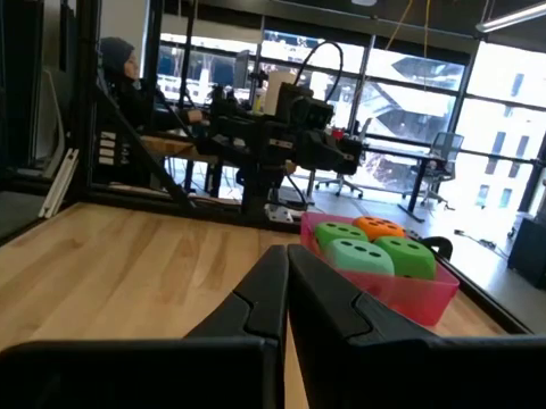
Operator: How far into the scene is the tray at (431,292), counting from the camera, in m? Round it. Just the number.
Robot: 0.49
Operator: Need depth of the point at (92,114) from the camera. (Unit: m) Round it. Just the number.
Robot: 0.70
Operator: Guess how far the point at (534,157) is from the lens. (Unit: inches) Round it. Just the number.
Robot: 185
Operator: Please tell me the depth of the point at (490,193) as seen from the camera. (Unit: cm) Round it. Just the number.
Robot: 493
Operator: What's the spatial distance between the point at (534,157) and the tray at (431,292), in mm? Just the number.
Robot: 5250
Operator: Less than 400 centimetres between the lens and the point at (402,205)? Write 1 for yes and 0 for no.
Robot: 0
